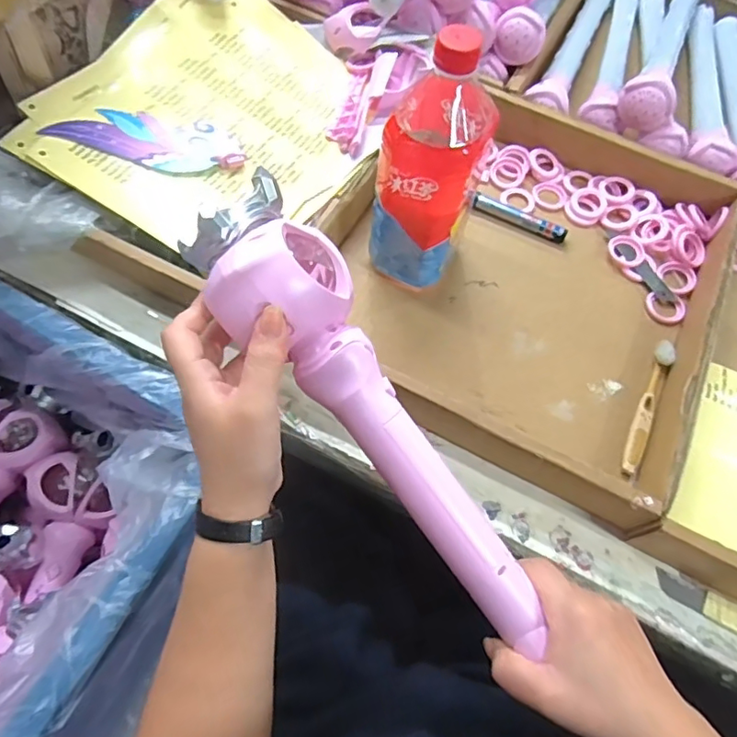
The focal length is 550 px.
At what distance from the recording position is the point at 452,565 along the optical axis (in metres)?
0.349

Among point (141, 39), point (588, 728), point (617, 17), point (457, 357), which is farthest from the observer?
point (617, 17)

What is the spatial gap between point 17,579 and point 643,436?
0.622m

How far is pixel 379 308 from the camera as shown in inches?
20.94

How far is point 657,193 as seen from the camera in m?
0.589

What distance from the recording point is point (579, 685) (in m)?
0.313

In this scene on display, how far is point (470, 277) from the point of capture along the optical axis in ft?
1.801

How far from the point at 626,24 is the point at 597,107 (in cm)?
21.6

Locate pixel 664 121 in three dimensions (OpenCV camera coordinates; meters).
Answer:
(0.311, -0.259, 0.581)

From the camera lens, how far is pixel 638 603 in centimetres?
42.5

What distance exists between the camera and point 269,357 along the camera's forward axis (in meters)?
0.305

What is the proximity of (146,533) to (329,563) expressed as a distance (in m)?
0.186

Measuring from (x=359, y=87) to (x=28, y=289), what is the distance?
0.385 meters

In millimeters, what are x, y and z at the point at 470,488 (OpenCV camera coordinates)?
(84, 99, 457)

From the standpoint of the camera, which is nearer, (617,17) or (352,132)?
(352,132)

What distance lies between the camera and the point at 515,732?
0.402 m

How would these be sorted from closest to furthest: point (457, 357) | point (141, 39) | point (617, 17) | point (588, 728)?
point (588, 728) < point (457, 357) < point (141, 39) < point (617, 17)

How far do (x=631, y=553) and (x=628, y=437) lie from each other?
0.095m

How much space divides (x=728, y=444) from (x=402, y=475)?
33.1 cm

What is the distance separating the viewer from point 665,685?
0.322 meters

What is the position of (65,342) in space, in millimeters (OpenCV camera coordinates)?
(-254, -22, 464)

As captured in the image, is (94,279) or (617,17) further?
(617,17)
